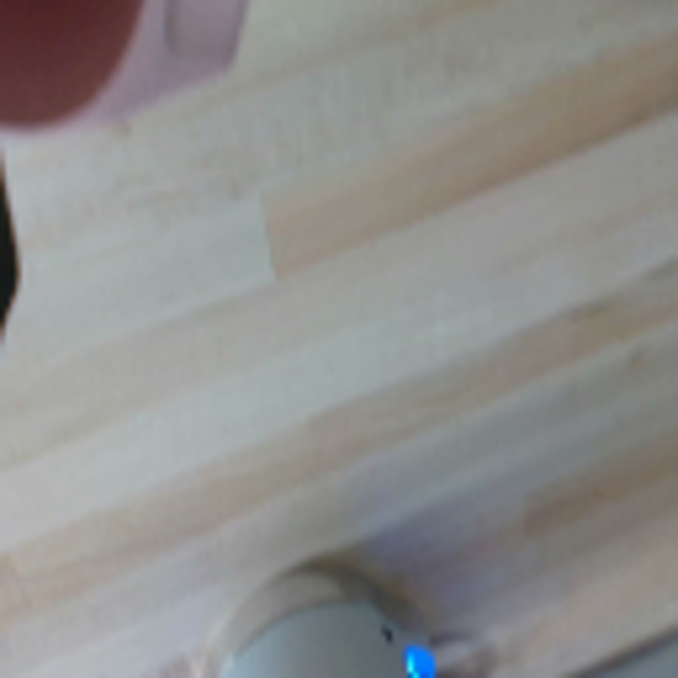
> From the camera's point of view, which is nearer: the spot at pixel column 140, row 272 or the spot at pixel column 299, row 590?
The spot at pixel column 140, row 272.
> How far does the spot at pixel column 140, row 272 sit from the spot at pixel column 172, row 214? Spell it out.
Twenty-seven millimetres.
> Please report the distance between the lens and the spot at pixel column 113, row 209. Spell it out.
Two hundred ninety-seven millimetres.
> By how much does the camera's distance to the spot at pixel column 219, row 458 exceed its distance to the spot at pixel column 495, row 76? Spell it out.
Fifty millimetres.
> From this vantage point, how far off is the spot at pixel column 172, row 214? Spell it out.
Three hundred five millimetres.
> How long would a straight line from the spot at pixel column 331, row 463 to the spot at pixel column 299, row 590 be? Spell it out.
Sixty-eight millimetres.
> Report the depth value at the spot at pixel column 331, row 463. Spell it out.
Three hundred ninety-three millimetres.
